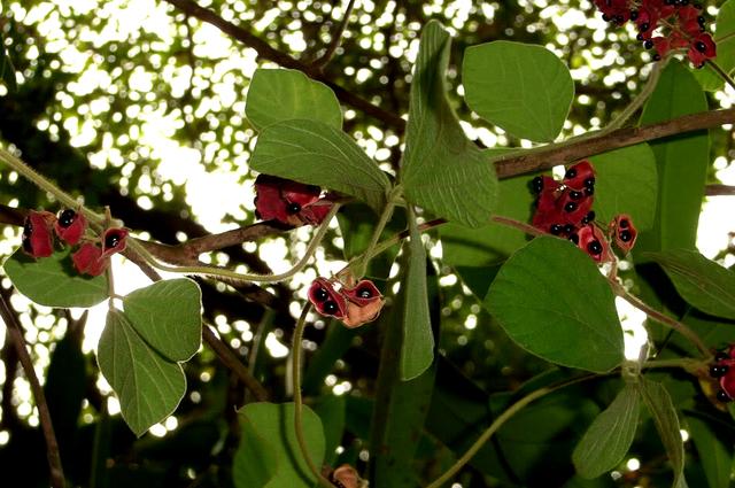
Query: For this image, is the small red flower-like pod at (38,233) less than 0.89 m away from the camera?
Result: Yep.
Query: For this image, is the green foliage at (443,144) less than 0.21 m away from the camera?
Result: Nope.
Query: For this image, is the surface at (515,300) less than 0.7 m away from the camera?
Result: Yep.
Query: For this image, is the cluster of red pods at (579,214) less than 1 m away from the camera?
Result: Yep.
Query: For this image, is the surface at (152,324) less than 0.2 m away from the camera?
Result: Nope.
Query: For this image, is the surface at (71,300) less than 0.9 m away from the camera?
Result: Yep.
